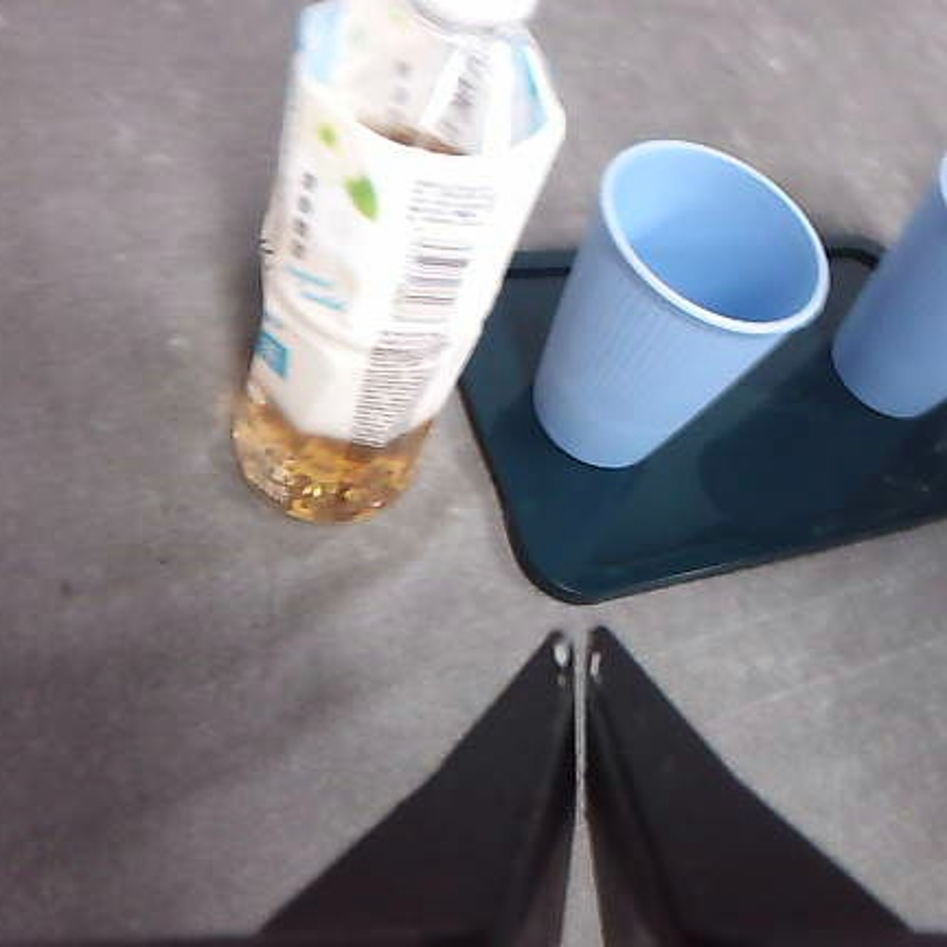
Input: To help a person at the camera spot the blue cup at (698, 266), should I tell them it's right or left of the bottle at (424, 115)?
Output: right
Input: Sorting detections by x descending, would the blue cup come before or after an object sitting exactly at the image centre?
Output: before
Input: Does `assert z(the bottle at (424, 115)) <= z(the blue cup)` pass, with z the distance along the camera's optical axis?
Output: yes
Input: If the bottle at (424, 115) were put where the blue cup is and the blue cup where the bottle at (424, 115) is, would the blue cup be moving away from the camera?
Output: no
